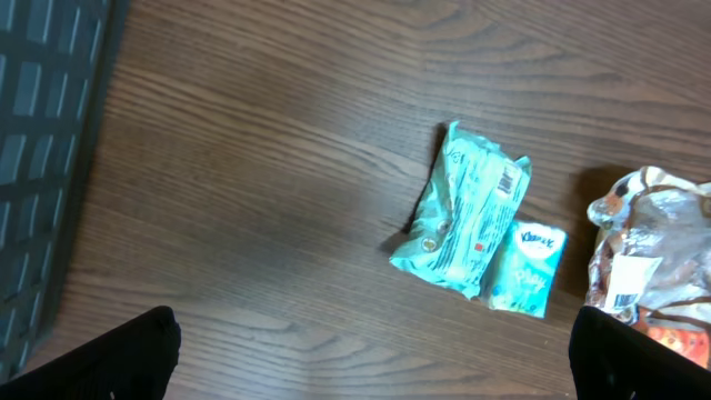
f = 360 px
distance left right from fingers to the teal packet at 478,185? right by 9.2 cm
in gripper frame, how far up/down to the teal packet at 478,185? down by 3.7 cm
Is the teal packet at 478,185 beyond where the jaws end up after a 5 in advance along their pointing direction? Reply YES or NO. YES
